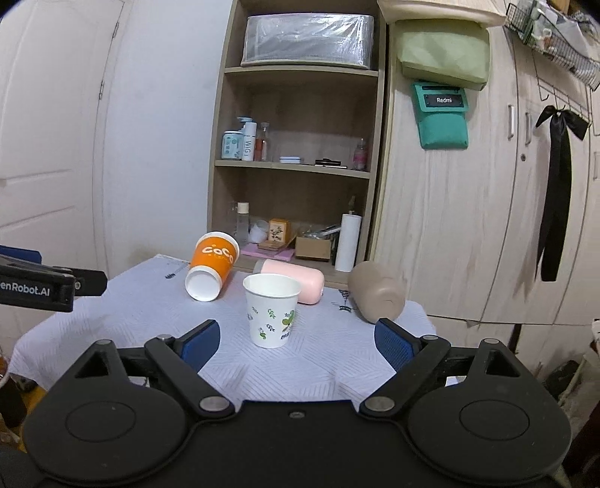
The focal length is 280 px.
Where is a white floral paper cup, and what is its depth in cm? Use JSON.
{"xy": [272, 309], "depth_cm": 32.0}
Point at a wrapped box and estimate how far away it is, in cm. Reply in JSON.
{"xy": [308, 39], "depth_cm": 61.0}
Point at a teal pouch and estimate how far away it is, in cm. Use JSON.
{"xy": [443, 113], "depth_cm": 54.3}
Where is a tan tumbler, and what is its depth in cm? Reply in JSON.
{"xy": [377, 297], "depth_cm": 40.4}
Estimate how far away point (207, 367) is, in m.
0.291
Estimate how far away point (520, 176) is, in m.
0.567
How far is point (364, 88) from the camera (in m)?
0.754
